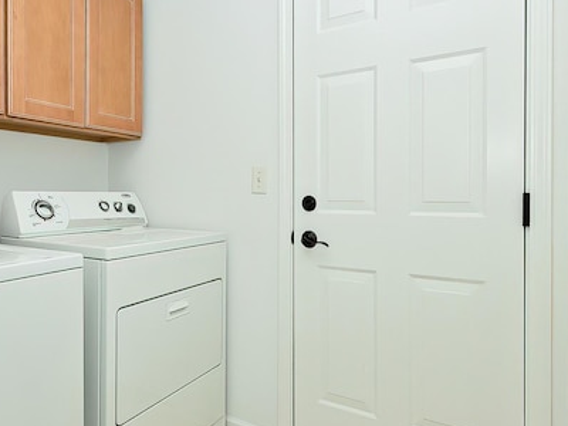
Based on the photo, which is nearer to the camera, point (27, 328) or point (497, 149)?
point (27, 328)

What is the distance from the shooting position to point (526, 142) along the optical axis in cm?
145

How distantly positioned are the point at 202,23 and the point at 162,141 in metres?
0.60

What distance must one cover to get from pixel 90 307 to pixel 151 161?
1025 millimetres

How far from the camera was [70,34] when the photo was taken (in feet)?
5.54

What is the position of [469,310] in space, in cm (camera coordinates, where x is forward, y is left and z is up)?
(154, -62, -33)

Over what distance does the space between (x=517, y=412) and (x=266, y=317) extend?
3.08ft

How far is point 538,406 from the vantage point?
1.44 m

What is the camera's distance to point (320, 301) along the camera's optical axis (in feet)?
5.78

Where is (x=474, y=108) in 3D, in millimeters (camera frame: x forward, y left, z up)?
(1507, -627, 350)

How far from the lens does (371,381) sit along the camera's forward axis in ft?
5.51

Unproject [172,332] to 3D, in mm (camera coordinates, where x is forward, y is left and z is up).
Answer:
(1569, 433, -461)

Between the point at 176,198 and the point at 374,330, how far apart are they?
3.60 ft

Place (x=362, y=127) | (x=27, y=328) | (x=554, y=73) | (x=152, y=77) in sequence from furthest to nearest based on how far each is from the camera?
(x=152, y=77), (x=362, y=127), (x=554, y=73), (x=27, y=328)

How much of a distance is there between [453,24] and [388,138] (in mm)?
424

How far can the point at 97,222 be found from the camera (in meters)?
1.86

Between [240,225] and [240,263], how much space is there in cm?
18

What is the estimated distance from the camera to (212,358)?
1817 mm

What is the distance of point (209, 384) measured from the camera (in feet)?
5.91

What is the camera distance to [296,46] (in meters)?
1.77

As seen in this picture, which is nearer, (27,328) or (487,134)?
(27,328)

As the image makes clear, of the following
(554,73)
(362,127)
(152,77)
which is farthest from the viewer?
(152,77)
